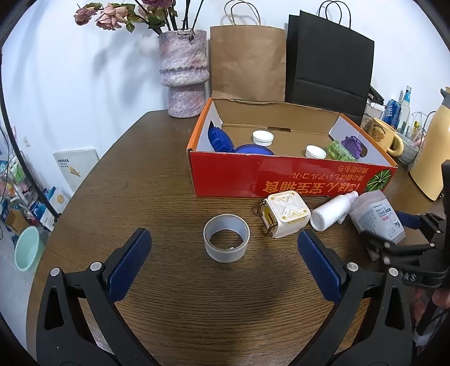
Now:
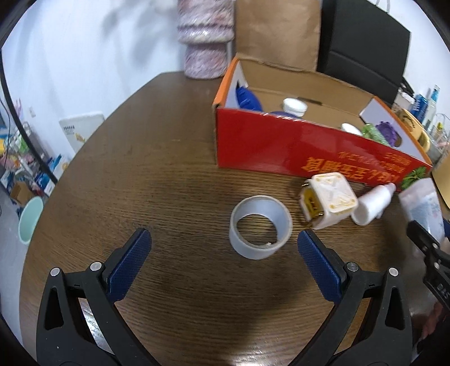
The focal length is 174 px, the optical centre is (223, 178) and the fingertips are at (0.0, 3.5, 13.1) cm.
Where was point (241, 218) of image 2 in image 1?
[214, 233]
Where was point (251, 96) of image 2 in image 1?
[222, 135]
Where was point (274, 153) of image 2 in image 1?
[239, 182]
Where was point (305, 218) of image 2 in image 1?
[267, 229]
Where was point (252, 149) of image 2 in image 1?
[220, 180]
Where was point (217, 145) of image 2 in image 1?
[193, 180]
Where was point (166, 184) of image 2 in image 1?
[156, 211]
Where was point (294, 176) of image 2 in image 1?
[259, 197]
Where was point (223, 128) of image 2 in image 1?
[196, 167]
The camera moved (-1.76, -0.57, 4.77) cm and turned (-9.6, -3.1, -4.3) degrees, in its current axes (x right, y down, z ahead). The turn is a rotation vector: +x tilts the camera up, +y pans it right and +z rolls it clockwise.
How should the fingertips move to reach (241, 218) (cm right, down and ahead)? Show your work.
In image 1: (214, 233)
Lens distortion: small
Corrected for the turn = (214, 233) rotated by (9.6, 3.1, 4.3) degrees = (221, 202)
Parallax in x = 221 - 241 = -20 px
Pixels from centre = 221 - 223 = -2 px
Depth = (focal length · move right - pixels from centre · move ahead) / parallax = (174 · (-1.76) - (-2) · 4.77) / (-20) = (-306.24 - (-9.54)) / (-20) = -296.7 / (-20) = 14.8 cm
Right of the camera = (x - centre x) · depth / focal length = (241 - 223) · 14.8 / 174 = 1.5 cm
Down from the camera = (y - centre y) · depth / focal length = (218 - 178) · 14.8 / 174 = 3.4 cm
Offset = (right, down, depth) - fingertips = (1.5, 3.4, 14.8) - (0.0, 3.5, 13.1) = (1.5, -0.1, 1.7) cm
Between the fingers? no
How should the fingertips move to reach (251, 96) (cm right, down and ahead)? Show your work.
In image 1: (222, 135)
Lens distortion: too large to triangulate
Depth ≈ 20.6 cm
Right of the camera ≈ 3.6 cm
Down from the camera ≈ -10.6 cm
Offset = (right, down, depth) - fingertips = (3.6, -10.6, 20.6) - (0.0, 3.5, 13.1) = (3.6, -14.1, 7.5) cm
Between the fingers? no
